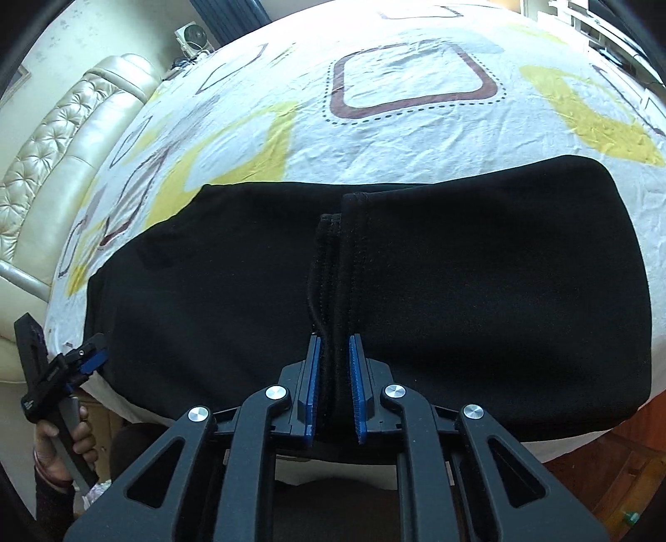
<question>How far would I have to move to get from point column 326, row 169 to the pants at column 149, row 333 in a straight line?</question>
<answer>approximately 0.226 metres</answer>
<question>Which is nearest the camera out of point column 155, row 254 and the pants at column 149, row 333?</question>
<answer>the pants at column 149, row 333</answer>
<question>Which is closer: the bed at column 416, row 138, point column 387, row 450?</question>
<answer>point column 387, row 450</answer>
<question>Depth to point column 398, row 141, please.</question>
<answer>approximately 0.199 metres</answer>
